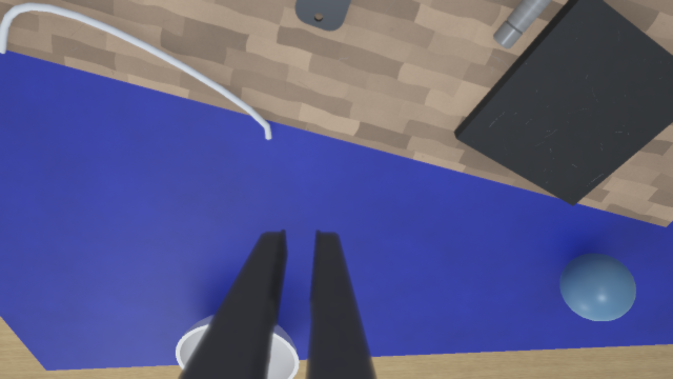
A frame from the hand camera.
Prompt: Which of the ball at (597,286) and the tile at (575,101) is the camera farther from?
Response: The ball is further.

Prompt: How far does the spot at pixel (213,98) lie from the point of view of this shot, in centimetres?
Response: About 24.7 cm from the camera.

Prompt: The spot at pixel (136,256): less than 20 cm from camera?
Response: no

